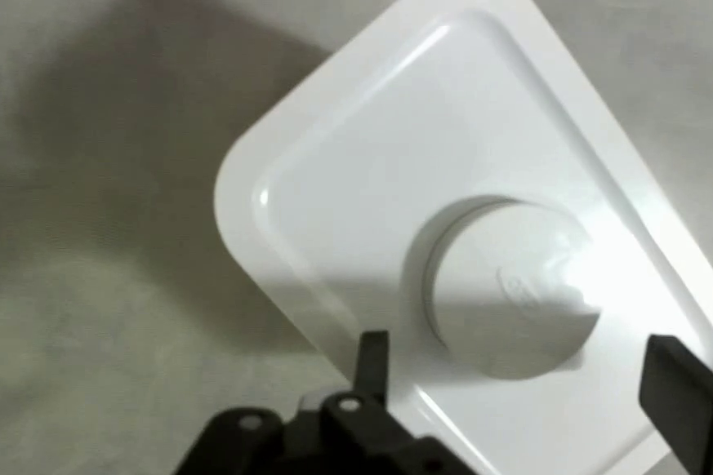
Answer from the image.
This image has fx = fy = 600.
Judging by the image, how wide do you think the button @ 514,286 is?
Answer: It measures about 4.3 centimetres.
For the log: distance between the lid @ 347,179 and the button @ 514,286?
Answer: roughly 5.3 centimetres
